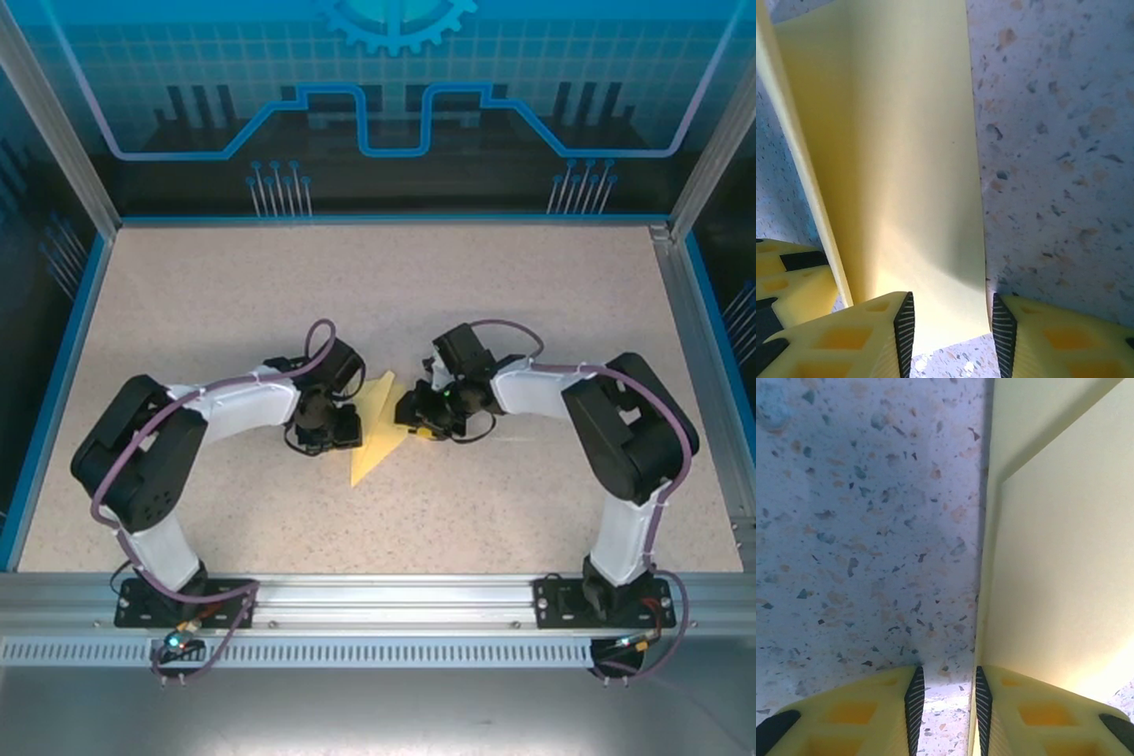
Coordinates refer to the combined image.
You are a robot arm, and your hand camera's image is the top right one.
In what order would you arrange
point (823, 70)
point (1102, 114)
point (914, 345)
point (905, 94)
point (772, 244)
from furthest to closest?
point (772, 244)
point (914, 345)
point (823, 70)
point (905, 94)
point (1102, 114)

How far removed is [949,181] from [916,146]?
0.048ft

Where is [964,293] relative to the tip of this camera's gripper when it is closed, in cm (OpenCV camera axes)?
(0.3, -0.1, 0.8)

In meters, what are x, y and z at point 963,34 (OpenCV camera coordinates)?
(0.004, -0.034, 0.067)

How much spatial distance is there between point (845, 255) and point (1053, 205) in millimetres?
116

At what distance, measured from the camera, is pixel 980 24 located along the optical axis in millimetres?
64

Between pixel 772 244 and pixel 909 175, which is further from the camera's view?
pixel 772 244

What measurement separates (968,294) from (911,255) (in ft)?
0.087

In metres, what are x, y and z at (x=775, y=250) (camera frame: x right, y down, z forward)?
(-0.090, 0.033, 0.163)

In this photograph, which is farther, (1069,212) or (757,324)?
(757,324)

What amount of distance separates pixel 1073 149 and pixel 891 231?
0.248 feet

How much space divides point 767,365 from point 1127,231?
0.233 ft

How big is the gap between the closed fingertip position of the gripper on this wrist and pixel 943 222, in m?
0.026

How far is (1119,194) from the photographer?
5.7cm

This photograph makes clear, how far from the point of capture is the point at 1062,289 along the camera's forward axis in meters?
0.074

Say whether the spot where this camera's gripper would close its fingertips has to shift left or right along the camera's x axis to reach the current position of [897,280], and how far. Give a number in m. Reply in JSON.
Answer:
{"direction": "left", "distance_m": 0.023}

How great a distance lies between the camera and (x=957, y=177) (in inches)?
3.30

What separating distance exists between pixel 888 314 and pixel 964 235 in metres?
0.030

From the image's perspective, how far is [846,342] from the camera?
7.1cm

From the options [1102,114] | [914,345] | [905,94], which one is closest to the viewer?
[1102,114]

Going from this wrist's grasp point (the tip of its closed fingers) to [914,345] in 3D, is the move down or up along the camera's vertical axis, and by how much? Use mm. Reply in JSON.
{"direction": "down", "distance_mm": 36}

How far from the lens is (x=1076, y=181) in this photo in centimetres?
6.2

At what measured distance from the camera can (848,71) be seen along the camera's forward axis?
0.323 ft

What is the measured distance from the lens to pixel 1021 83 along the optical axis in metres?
0.062

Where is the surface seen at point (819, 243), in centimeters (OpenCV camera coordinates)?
(-7.0, 3.1, 17.2)

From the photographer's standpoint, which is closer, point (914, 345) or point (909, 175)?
point (909, 175)

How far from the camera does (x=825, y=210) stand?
5.77 inches
